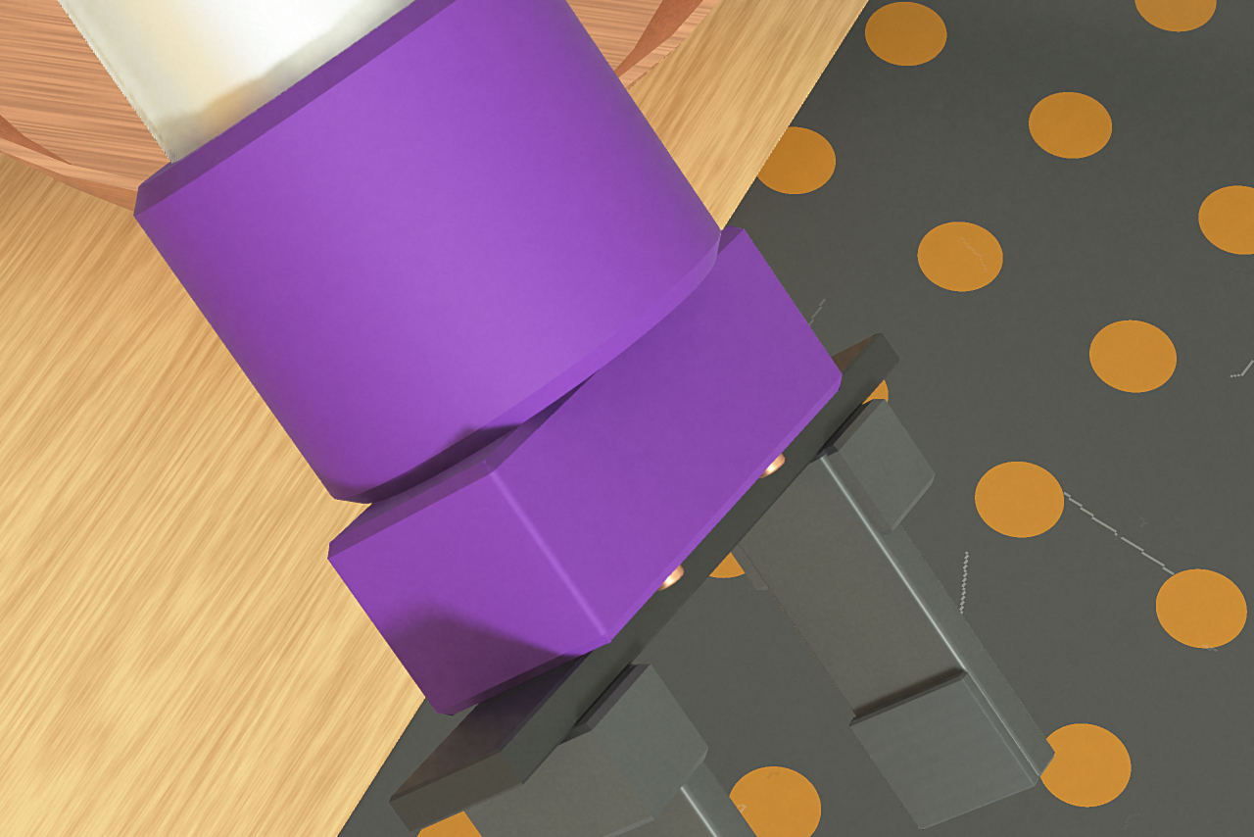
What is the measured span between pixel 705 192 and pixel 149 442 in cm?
14.0

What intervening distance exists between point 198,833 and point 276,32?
28.4 cm

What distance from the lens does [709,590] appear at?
761mm

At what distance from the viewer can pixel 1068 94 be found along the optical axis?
83.1cm

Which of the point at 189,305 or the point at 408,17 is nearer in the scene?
the point at 408,17

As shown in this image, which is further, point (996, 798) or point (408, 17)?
point (996, 798)

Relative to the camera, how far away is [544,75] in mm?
491

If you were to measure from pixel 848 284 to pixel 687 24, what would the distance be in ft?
0.23

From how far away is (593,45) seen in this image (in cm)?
50.7

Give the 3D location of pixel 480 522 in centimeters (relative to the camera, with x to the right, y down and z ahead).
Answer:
(-2.0, 1.4, 48.3)

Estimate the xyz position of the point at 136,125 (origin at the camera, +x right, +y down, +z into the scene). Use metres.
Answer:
(-0.113, -0.068, 0.824)

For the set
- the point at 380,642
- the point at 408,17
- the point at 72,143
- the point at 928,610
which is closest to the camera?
the point at 408,17

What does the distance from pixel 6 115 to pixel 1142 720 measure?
296mm

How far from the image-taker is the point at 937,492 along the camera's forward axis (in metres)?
0.77

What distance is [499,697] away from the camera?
0.50m

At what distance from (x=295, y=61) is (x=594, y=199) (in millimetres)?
45

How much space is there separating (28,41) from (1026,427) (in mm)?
251

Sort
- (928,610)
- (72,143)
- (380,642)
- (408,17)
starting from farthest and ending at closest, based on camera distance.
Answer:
1. (72,143)
2. (380,642)
3. (928,610)
4. (408,17)

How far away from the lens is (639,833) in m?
0.50

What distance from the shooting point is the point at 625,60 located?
82.8 centimetres

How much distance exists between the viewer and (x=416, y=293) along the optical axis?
1.584 feet

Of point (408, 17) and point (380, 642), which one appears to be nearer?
point (408, 17)

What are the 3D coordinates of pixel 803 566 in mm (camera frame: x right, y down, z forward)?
(27, 23, 553)
